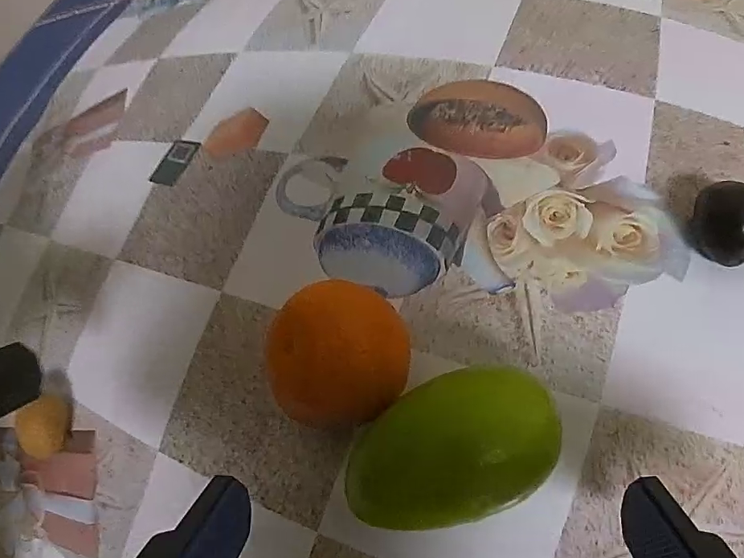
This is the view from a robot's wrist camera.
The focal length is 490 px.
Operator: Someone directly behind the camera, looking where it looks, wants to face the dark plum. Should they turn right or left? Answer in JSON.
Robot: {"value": "right"}
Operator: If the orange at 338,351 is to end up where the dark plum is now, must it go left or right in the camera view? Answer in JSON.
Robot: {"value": "right"}
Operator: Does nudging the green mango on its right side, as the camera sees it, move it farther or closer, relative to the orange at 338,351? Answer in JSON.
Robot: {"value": "closer"}
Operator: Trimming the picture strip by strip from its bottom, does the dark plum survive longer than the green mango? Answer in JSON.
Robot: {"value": "yes"}
